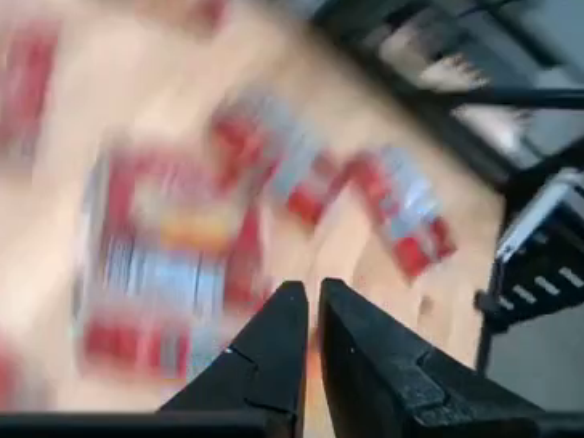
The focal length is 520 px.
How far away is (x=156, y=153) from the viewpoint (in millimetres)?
509

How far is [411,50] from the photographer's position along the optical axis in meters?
0.750

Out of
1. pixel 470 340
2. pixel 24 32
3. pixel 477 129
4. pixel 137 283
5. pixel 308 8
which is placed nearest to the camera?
pixel 137 283

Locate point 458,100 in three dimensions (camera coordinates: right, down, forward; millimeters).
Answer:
(225, -162, 715)

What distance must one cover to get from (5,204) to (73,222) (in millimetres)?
54

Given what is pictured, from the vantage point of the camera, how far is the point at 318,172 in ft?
1.970

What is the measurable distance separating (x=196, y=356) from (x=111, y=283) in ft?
0.308

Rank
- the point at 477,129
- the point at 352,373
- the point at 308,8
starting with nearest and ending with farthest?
the point at 352,373
the point at 308,8
the point at 477,129

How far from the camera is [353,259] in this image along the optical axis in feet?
1.924

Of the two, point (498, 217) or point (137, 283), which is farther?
point (498, 217)

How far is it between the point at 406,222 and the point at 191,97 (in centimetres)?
29.3

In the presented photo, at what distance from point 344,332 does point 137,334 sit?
0.374m

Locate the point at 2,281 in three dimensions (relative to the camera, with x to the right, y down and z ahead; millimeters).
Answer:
(-223, 48, 390)

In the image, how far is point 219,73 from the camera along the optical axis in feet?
1.960

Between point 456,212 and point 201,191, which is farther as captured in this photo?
point 456,212

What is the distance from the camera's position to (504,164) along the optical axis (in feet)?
2.624

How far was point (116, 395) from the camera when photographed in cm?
39.8

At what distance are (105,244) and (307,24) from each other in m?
0.441

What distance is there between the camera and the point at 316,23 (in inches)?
28.30

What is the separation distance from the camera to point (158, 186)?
49.3 centimetres

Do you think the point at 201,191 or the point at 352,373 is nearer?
the point at 352,373

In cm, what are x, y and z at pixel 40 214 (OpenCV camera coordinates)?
(-21.1, -0.4, 42.6)

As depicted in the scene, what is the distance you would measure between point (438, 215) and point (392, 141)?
117 mm
